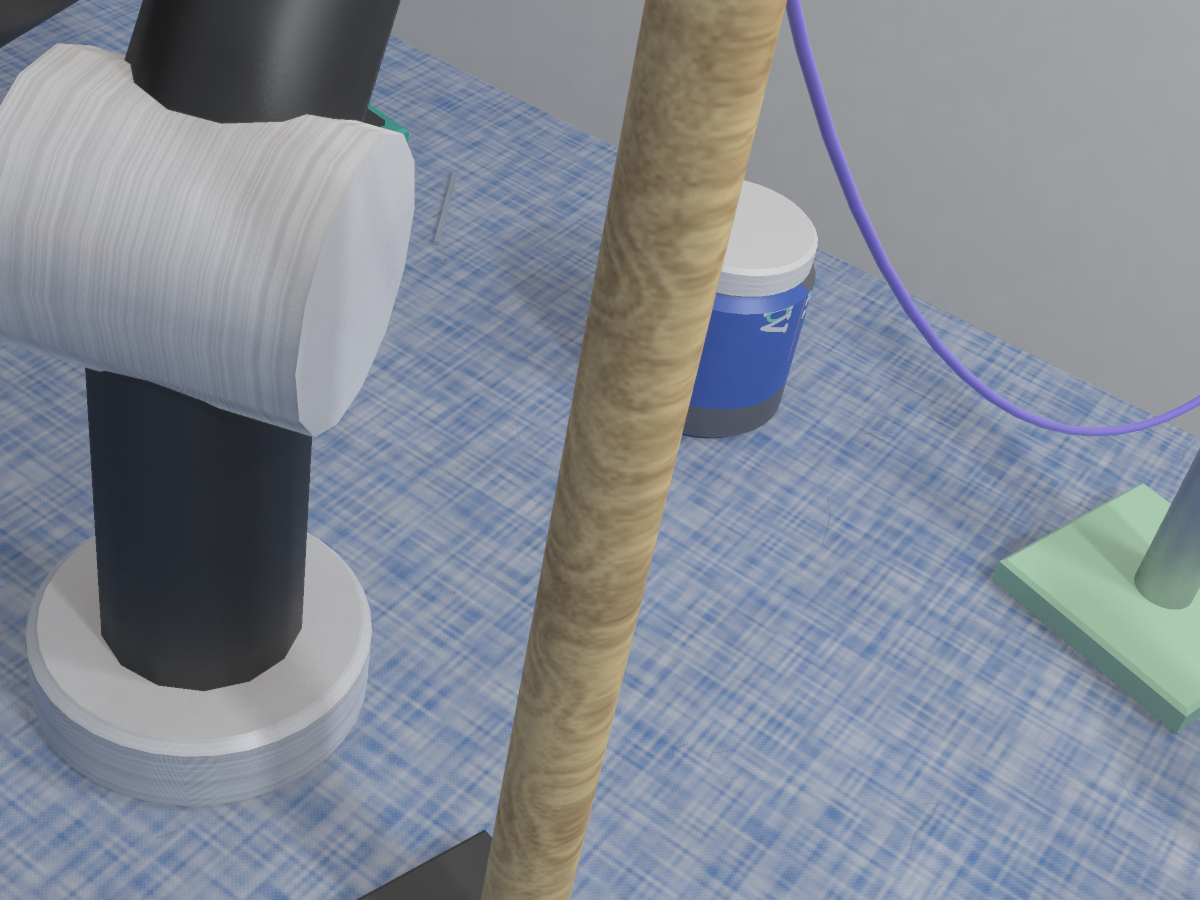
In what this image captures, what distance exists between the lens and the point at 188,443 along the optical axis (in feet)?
1.664

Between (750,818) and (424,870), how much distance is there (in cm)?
12.7

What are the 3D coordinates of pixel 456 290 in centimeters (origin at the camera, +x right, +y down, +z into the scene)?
(-7.1, -7.9, 83.8)

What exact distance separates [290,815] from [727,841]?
0.157 m

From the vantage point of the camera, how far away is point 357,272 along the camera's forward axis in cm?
49.0

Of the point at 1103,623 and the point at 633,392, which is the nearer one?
the point at 633,392

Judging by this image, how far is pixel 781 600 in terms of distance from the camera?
708mm

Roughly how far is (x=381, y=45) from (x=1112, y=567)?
0.409 meters

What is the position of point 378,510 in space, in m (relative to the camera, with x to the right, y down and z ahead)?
(-0.094, 0.026, 0.712)

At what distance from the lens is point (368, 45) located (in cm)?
49.0

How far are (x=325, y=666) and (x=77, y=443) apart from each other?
0.618ft

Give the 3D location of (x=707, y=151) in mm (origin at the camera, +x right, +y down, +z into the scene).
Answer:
(20, -56, 318)

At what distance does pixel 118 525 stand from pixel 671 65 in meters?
0.300

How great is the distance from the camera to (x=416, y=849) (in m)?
0.587

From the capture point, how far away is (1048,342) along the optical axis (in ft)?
3.813

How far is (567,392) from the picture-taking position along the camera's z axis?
2.594 ft

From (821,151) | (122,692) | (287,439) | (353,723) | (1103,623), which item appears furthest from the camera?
(821,151)

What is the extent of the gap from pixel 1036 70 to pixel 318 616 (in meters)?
0.668

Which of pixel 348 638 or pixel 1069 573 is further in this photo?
pixel 1069 573

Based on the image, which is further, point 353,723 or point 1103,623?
point 1103,623

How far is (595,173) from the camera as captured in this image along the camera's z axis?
941mm

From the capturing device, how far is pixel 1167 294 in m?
1.094

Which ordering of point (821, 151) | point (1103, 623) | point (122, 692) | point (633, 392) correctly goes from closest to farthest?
1. point (633, 392)
2. point (122, 692)
3. point (1103, 623)
4. point (821, 151)
